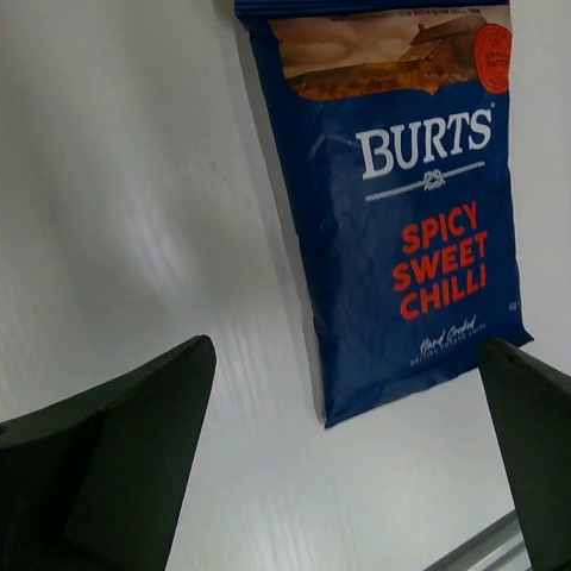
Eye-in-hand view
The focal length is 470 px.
The bag located at (x=389, y=101) lies ahead of the gripper tips, along the gripper axis, by 9.6 centimetres.
Laterally, the bag located at (x=389, y=101) lies away from the gripper tips by 1.5 centimetres to the right.
